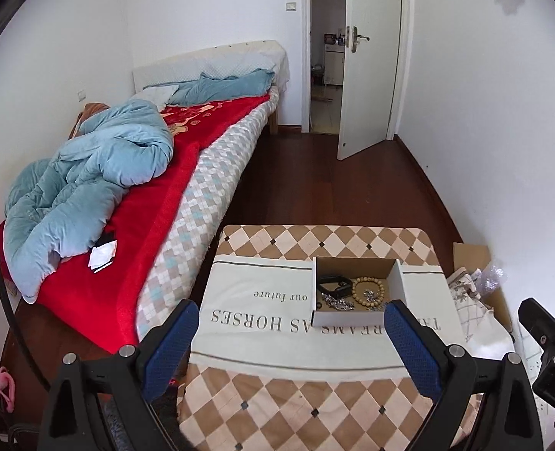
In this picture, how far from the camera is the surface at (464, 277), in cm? About 68.0 centimeters from the camera.
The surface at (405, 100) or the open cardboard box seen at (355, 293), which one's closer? The open cardboard box seen at (355, 293) is closer to the camera.
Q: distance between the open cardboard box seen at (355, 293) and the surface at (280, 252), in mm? About 202 millimeters, straight-line.
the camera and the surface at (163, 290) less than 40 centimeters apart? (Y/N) N
